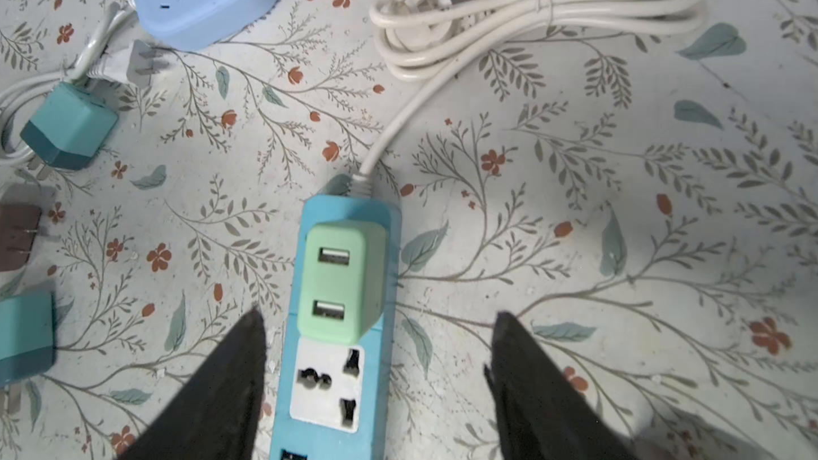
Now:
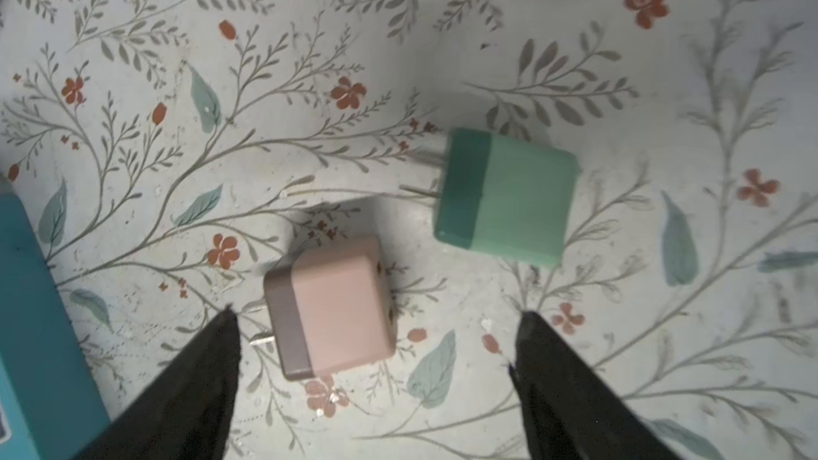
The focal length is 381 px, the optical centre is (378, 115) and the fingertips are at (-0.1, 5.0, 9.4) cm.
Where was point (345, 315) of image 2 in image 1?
out of view
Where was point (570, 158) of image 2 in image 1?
out of view
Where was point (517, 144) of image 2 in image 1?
out of view
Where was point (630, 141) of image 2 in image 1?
out of view
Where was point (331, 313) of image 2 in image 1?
out of view
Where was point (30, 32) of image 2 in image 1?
[477, 96]
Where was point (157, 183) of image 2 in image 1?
[532, 284]
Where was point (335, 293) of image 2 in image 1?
out of view
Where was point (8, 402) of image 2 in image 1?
[366, 400]
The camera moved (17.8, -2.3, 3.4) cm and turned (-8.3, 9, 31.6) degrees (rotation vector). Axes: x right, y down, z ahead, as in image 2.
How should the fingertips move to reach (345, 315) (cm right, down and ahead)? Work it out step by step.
In image 1: out of view, so can't triangulate
Estimated depth ≈ 14.3 cm
Right of the camera ≈ -1.2 cm
Down from the camera ≈ 7.1 cm
From the fingertips = (right, down, depth) − fingertips = (-1.2, 7.1, 14.3) − (-0.1, 5.0, 9.4) = (-1.1, 2.1, 4.9) cm
Between the fingers? no
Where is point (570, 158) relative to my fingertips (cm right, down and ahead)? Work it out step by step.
In image 1: out of view, so can't triangulate
Estimated depth ≈ 13.5 cm
Right of the camera = (x − centre x) × depth ÷ focal length = (570 − 378) × 13.5 ÷ 381 = 6.8 cm
Down from the camera = (y − centre y) × depth ÷ focal length = (158 − 115) × 13.5 ÷ 381 = 1.5 cm
From the fingertips = (right, down, depth) − fingertips = (6.8, 1.5, 13.5) − (-0.1, 5.0, 9.4) = (6.9, -3.5, 4.1) cm
Between the fingers? no
